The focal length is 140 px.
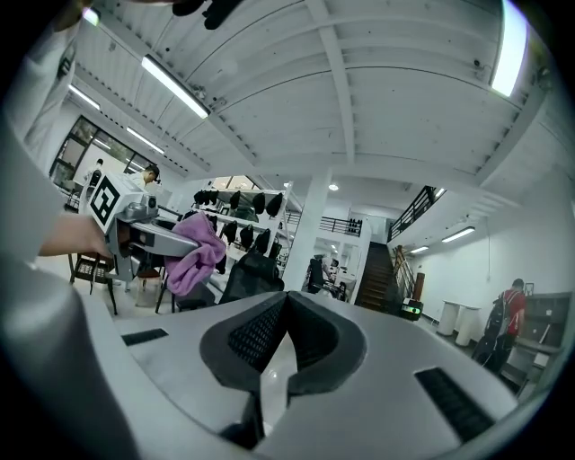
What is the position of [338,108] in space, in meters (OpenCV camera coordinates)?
(0.589, -1.382, 1.262)

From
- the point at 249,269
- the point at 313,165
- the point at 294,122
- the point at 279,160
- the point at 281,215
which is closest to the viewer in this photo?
the point at 249,269

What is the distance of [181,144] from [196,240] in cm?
434.6

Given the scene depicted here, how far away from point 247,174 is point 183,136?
6.261ft

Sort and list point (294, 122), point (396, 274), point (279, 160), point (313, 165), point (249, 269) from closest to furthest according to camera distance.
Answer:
point (249, 269), point (294, 122), point (313, 165), point (279, 160), point (396, 274)

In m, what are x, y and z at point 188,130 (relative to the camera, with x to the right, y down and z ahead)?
(-2.185, -2.077, 2.232)

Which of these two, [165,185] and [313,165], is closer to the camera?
[313,165]

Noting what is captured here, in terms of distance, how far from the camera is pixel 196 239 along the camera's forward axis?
181mm

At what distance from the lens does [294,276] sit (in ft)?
5.637

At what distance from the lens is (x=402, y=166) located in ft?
4.909

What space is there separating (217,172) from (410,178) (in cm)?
432.7

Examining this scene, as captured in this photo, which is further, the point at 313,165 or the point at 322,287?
the point at 313,165

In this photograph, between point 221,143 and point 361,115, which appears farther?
point 221,143

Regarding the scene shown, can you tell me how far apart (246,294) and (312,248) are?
3.441ft

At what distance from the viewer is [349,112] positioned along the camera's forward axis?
1.144 meters

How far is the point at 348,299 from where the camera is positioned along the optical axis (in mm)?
2881

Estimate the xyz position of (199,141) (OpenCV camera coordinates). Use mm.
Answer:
(-2060, -1965, 2570)

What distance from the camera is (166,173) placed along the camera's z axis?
13.347ft

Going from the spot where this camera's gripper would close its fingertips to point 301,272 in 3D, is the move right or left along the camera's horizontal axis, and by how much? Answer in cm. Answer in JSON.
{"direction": "right", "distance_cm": 17.9}

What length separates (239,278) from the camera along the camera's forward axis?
1137mm

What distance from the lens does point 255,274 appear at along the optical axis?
1125mm

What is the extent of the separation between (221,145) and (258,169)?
1.026m

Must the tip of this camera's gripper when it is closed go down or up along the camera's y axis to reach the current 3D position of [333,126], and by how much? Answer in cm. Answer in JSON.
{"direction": "up", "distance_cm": 137.1}

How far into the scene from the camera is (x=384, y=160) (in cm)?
161.2

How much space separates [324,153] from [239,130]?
153.4cm

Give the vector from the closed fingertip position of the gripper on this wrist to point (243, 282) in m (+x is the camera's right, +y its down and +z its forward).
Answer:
(-0.379, 0.446, 1.007)

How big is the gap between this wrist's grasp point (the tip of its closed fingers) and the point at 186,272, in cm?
14.6
